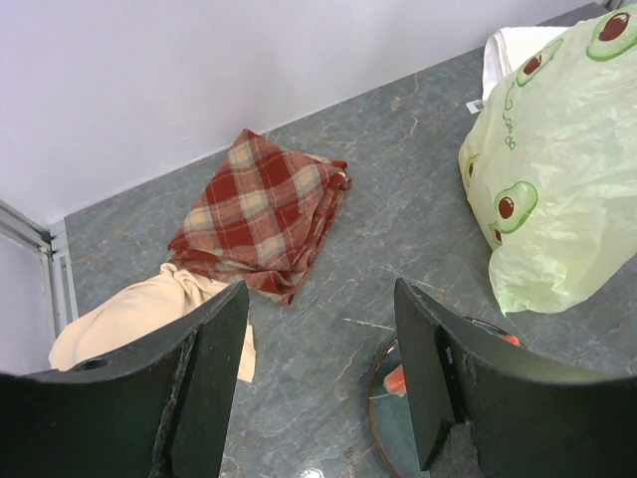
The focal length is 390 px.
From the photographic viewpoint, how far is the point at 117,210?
0.65 m

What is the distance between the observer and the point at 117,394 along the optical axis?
2.25 inches

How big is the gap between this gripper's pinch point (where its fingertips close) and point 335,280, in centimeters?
40.9

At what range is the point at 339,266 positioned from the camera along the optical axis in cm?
56.4

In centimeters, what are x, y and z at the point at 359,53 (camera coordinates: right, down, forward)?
(6.0, -31.6, 65.5)

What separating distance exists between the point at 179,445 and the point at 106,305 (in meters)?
0.54

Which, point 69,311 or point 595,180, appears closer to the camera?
point 595,180

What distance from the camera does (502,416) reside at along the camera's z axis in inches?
2.40

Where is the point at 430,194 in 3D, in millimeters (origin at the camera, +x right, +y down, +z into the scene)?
(165, -71, 607)

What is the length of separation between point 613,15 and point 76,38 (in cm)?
56.1

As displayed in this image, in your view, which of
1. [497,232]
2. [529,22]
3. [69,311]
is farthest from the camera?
[529,22]

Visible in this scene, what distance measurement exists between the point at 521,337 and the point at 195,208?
0.50 meters

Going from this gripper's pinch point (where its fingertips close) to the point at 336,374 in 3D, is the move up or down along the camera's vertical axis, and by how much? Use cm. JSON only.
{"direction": "down", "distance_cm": 15.2}

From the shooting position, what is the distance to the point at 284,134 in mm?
694

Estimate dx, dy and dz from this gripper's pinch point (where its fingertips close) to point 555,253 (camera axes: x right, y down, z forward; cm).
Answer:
(23.4, -0.6, 23.9)

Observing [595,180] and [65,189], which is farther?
[65,189]

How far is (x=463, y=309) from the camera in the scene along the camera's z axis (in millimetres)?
519

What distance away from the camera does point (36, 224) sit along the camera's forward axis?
652 mm

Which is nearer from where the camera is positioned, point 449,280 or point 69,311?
point 449,280

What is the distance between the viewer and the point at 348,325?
0.52 meters

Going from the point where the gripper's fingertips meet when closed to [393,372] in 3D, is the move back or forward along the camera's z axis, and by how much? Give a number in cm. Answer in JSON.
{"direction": "forward", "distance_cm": 28.0}

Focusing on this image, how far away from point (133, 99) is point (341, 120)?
0.34m

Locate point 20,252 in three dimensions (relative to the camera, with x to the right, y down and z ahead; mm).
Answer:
(-491, 19, 622)

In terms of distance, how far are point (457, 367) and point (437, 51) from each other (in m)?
0.77

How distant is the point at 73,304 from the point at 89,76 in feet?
1.08

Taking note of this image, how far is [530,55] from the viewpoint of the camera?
0.66 metres

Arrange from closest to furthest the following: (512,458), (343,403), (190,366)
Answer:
(512,458)
(190,366)
(343,403)
